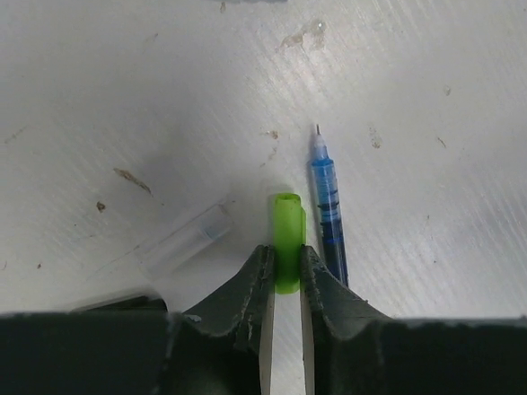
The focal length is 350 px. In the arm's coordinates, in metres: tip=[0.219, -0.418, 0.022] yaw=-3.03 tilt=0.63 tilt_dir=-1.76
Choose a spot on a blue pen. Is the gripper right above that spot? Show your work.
Blue pen: pixel (321, 164)
Spot straight below the gripper: (287, 253)
Offset right in the picture ≈ 0.013 m
Offset up in the picture ≈ 0.038 m
Picture right, in the arm's axes = (cos(yaw), sin(yaw)) = (cos(-3.03), sin(-3.03)) = (-0.994, -0.111)
Picture up, in the arm's axes = (-sin(yaw), cos(yaw)) = (0.111, -0.994)
Move = offset right × picture right + offset up × picture up = 0.013 × (-0.994, -0.111) + 0.038 × (0.111, -0.994) = (-0.009, -0.039) m
New position = tip + move = (0.219, -0.418) + (-0.009, -0.039) = (0.210, -0.457) m
Distance to move = √((-0.009)² + (-0.039)²) = 0.040 m
Lined up (within 0.02 m)? 0.040 ≥ 0.02, so no
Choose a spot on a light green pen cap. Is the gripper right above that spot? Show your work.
Light green pen cap: pixel (290, 224)
Spot straight below the gripper: (287, 253)
Offset right in the picture ≈ 0.001 m
Offset up in the picture ≈ 0.014 m
Picture right, in the arm's axes = (cos(yaw), sin(yaw)) = (cos(-3.03), sin(-3.03)) = (-0.994, -0.111)
Picture up, in the arm's axes = (-sin(yaw), cos(yaw)) = (0.111, -0.994)
Move = offset right × picture right + offset up × picture up = 0.001 × (-0.994, -0.111) + 0.014 × (0.111, -0.994) = (0.001, -0.014) m
New position = tip + move = (0.219, -0.418) + (0.001, -0.014) = (0.220, -0.432) m
Distance to move = √(0.001² + (-0.014)²) = 0.014 m
Lined up (within 0.02 m)? 0.014 < 0.02, so yes
